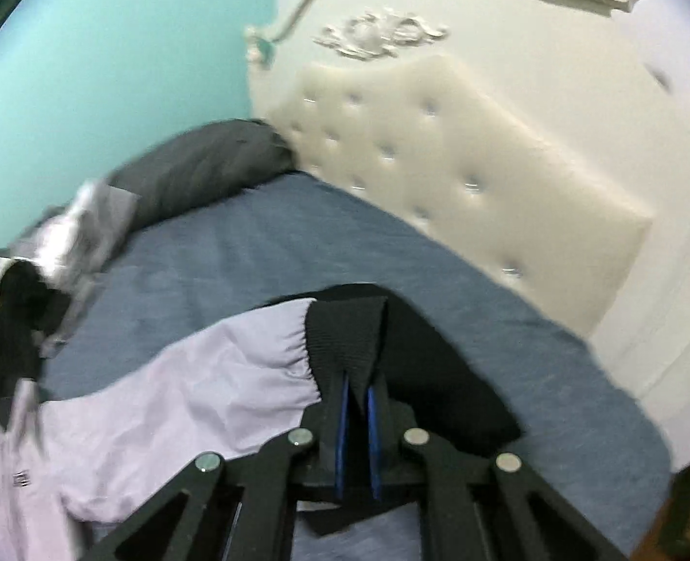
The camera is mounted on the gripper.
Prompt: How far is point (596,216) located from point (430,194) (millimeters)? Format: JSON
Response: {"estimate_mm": 275}

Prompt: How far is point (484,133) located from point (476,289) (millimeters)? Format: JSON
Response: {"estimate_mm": 213}

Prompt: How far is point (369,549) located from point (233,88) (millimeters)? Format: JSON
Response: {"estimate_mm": 1348}

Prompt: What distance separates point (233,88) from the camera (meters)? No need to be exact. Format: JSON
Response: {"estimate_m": 0.96}

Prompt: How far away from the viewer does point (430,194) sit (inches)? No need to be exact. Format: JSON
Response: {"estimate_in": 18}

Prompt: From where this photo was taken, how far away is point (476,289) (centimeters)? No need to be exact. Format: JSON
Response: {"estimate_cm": 38}

